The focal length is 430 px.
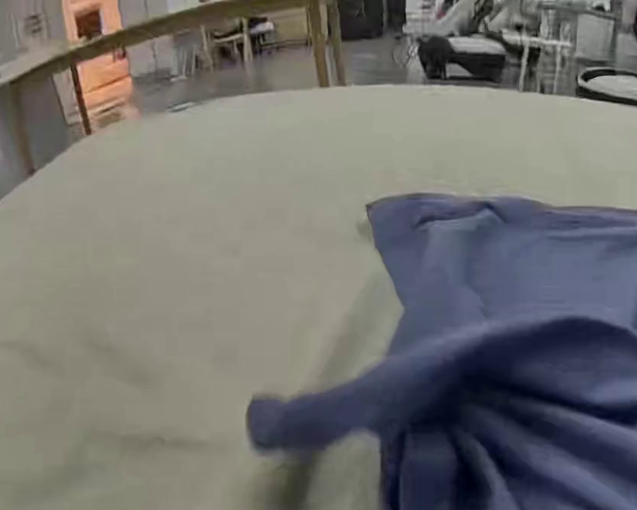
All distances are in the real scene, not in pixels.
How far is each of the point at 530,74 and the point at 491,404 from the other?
3699mm

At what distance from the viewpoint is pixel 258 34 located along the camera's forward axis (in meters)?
6.493

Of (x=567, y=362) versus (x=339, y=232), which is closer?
(x=567, y=362)

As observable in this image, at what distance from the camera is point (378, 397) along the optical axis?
0.510ft

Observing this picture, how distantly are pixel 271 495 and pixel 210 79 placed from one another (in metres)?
6.104

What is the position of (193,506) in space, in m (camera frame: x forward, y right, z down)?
(0.157, -0.058, 0.098)

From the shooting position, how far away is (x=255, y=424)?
163 millimetres

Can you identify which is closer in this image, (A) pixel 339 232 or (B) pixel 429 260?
(B) pixel 429 260

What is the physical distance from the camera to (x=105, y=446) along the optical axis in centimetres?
19.4

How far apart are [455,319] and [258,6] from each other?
5.483 ft

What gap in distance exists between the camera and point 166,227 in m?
0.404

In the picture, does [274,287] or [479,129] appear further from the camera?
[479,129]

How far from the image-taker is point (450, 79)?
3331mm

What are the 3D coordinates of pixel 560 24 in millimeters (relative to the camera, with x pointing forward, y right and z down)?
(3019, 1828, -2073)

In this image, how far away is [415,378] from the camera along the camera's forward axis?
15.6 cm

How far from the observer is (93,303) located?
31.5 centimetres

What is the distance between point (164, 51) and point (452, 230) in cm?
702.2

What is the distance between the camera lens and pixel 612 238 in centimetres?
26.4

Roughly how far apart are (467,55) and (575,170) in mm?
3250

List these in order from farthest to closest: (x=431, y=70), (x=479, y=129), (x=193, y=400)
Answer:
(x=431, y=70), (x=479, y=129), (x=193, y=400)

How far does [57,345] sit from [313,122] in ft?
1.586

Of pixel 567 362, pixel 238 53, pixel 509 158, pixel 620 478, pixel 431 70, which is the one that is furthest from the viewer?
pixel 238 53

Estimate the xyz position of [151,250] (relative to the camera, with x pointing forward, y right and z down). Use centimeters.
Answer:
(36.9, -14.5, -0.9)
